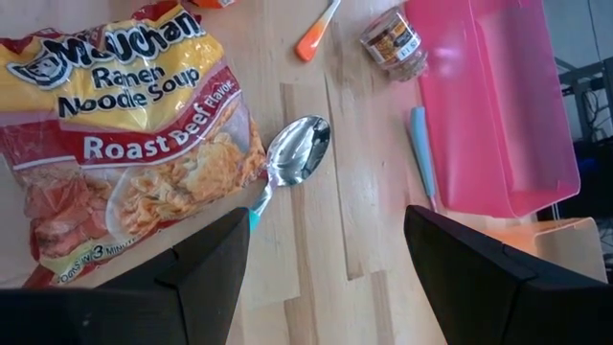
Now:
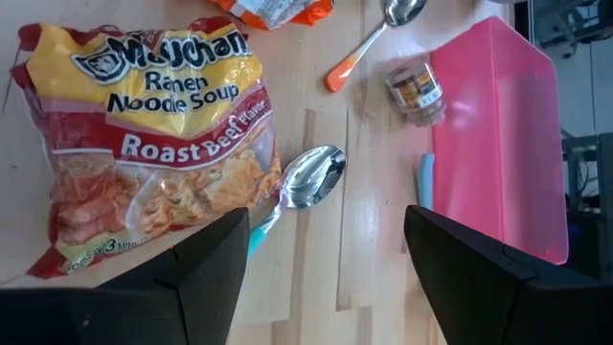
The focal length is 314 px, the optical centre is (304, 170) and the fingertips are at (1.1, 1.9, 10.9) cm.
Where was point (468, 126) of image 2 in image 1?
[455, 70]
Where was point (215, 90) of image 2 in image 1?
[172, 77]
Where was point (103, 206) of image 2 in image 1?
[79, 214]
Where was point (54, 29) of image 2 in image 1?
out of view
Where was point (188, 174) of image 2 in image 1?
[161, 168]
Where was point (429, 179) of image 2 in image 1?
[423, 132]
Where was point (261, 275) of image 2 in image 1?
[263, 257]
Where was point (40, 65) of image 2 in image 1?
out of view
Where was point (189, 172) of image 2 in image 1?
[161, 166]
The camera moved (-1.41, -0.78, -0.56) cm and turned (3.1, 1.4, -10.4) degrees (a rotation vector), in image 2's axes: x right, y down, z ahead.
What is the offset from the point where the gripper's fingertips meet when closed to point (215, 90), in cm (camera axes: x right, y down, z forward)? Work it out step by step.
Same point in image 1: (172, 77)
Lens distortion: small
Corrected for the turn = (172, 77) rotated by (-3.1, -1.4, 10.4) degrees = (183, 72)
Shift in x = 183 - 215 = -32 px
Pixels from centre = 183 - 304 = -121 px
Depth = (focal length * move right - pixels from centre * move ahead) / shift = (314 * (-1.41) - (-121) * (-0.56)) / (-32) = (-442.74 - 67.76) / (-32) = -510.5 / (-32) = 16.0 cm
Right of the camera = (x - centre x) * depth / focal length = (215 - 304) * 16.0 / 314 = -4.5 cm
Down from the camera = (y - centre y) * depth / focal length = (90 - 170) * 16.0 / 314 = -4.1 cm
From the fingertips = (right, down, depth) - fingertips = (-4.5, -4.1, 16.0) - (1.1, 1.9, 10.9) = (-5.6, -6.0, 5.1) cm
Would closing now pinch that exact spot? no
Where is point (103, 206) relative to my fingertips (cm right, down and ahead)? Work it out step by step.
Same point in image 1: (79, 214)
Lens distortion: small
Corrected for the turn = (79, 214) rotated by (-3.1, -1.4, 10.4) degrees = (60, 189)
Shift in x = 60 - 103 = -43 px
Pixels from centre = 60 - 304 = -244 px
Depth = (focal length * move right - pixels from centre * move ahead) / shift = (314 * (-1.41) - (-244) * (-0.56)) / (-43) = (-442.74 - 136.64) / (-43) = -579.38 / (-43) = 13.5 cm
Right of the camera = (x - centre x) * depth / focal length = (103 - 304) * 13.5 / 314 = -8.6 cm
Down from the camera = (y - centre y) * depth / focal length = (206 - 170) * 13.5 / 314 = 1.5 cm
From the fingertips = (right, down, depth) - fingertips = (-8.6, 1.5, 13.5) - (1.1, 1.9, 10.9) = (-9.7, -0.4, 2.6) cm
Would closing now pinch that exact spot? no
